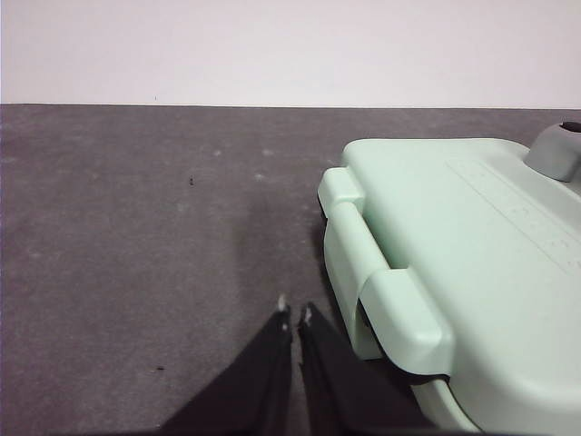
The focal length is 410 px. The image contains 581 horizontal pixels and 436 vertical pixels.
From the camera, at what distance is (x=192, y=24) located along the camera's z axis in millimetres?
615

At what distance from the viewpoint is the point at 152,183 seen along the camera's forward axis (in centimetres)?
44.1

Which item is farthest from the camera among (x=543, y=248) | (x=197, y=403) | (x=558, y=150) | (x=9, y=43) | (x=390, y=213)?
(x=9, y=43)

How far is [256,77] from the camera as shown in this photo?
2.208 ft

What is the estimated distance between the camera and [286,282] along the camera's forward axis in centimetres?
31.9

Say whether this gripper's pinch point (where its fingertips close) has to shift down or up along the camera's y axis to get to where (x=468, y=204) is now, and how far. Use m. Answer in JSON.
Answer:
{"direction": "up", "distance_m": 0.038}

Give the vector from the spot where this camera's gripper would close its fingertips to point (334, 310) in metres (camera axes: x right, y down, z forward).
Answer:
(0.026, 0.037, 0.175)

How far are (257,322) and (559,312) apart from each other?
17.8 cm

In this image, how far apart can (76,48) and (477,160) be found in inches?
22.69

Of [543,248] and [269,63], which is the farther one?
[269,63]

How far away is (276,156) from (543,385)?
16.47 inches

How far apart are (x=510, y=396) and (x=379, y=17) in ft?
2.10

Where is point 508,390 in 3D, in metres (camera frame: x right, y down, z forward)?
(0.077, 0.063, 0.151)

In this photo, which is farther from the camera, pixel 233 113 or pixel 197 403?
pixel 233 113

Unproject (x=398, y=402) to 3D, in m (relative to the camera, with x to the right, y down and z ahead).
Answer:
(0.018, 0.032, 0.072)

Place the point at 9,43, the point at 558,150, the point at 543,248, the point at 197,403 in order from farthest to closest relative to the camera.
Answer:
the point at 9,43 > the point at 558,150 > the point at 543,248 > the point at 197,403

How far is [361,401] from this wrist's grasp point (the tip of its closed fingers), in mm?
52

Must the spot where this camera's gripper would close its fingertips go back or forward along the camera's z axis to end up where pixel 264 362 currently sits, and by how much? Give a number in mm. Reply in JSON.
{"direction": "back", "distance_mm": 37}

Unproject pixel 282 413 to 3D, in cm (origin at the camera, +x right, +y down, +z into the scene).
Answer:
(-0.4, 4.8, 10.3)

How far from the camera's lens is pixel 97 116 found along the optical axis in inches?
23.89

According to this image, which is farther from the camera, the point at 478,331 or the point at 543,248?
the point at 543,248

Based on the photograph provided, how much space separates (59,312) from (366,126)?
49.9 cm

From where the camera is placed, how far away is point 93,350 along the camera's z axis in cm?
25.5

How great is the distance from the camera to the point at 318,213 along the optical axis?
41.2 cm

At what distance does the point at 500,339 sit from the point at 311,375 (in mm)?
104

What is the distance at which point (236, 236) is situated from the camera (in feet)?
1.21

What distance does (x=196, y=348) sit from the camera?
0.857 feet
